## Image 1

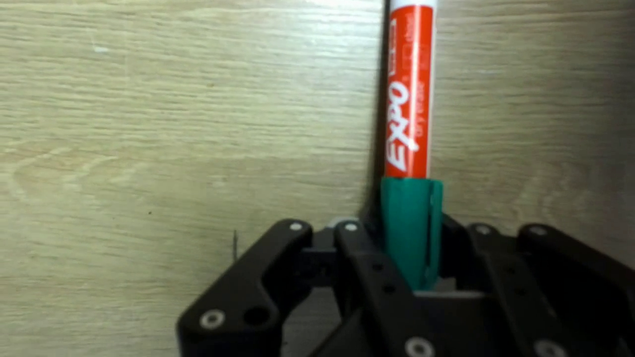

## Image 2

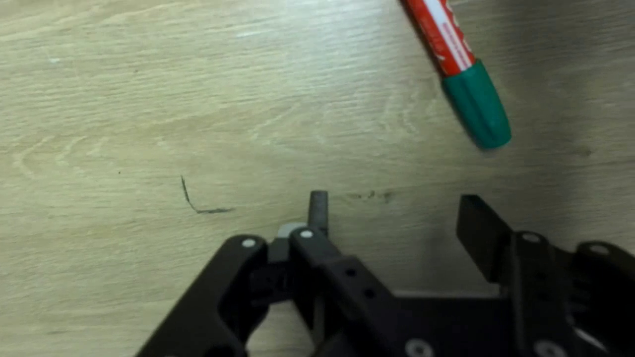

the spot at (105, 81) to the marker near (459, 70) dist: 8.2 in
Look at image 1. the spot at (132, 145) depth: 6.6 in
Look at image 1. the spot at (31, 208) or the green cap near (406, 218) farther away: the spot at (31, 208)
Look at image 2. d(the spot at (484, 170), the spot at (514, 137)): 1.0 in
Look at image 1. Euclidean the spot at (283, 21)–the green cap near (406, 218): 3.8 in
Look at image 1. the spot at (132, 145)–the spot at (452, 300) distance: 5.8 in
